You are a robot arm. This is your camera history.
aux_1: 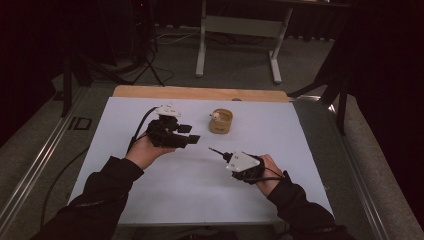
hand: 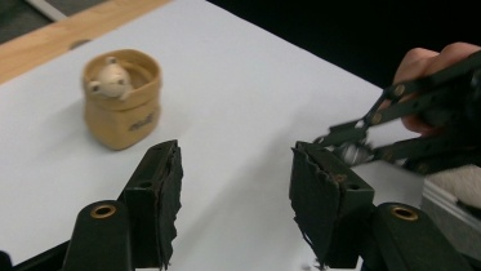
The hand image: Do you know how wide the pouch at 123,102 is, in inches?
2.9 inches
